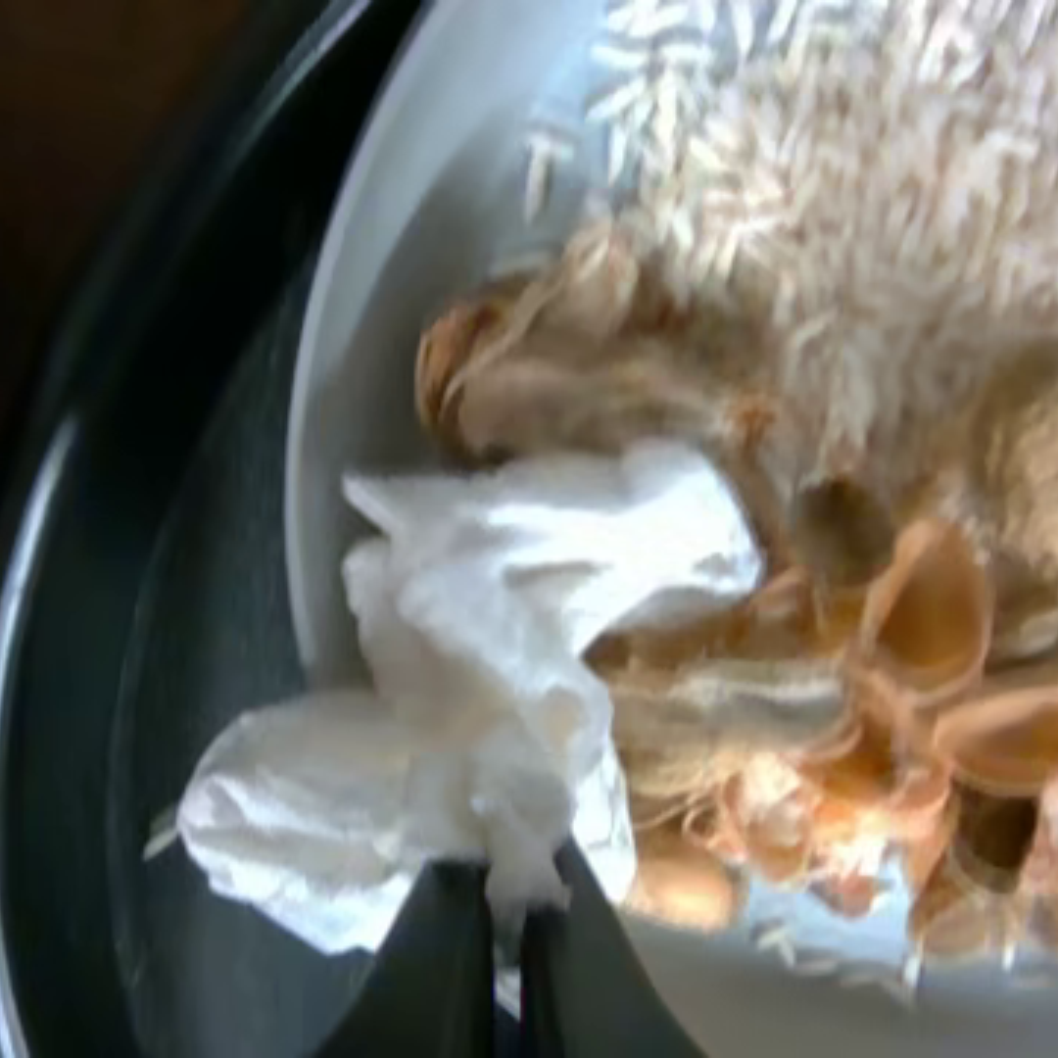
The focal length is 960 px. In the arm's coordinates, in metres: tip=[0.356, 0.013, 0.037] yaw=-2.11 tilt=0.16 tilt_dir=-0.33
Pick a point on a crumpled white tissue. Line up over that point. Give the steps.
Crumpled white tissue: at (471, 692)
Where the gripper would land: (519, 692)
Gap right in the image ≈ -0.004 m
Gap up in the image ≈ 0.018 m
Image right, in the arm's axes = (cos(yaw), sin(yaw)) = (cos(-2.11), sin(-2.11)) = (-0.513, -0.858)
Image up, in the arm's axes = (-sin(yaw), cos(yaw)) = (0.858, -0.513)
Move = gap right × image right + gap up × image up = -0.004 × (-0.513, -0.858) + 0.018 × (0.858, -0.513) = (0.017, -0.006) m
Goal = tip + move = (0.356, 0.013) + (0.017, -0.006) = (0.373, 0.007) m
Length of the move = √(0.017² + (-0.006)²) = 0.018 m
Lined up before moving (within 0.02 m)? 0.018 < 0.02, so yes
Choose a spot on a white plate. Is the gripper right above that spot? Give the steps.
White plate: at (362, 324)
Where the gripper would land: (519, 692)
Gap right in the image ≈ -0.018 m
Gap up in the image ≈ 0.051 m
Image right, in the arm's axes = (cos(yaw), sin(yaw)) = (cos(-2.11), sin(-2.11)) = (-0.513, -0.858)
Image up, in the arm's axes = (-sin(yaw), cos(yaw)) = (0.858, -0.513)
Move = gap right × image right + gap up × image up = -0.018 × (-0.513, -0.858) + 0.051 × (0.858, -0.513) = (0.053, -0.011) m
Goal = tip + move = (0.356, 0.013) + (0.053, -0.011) = (0.409, 0.002) m
Length of the move = √(0.053² + (-0.011)²) = 0.054 m
Lined up (within 0.02 m)? 0.054 ≥ 0.02, so no
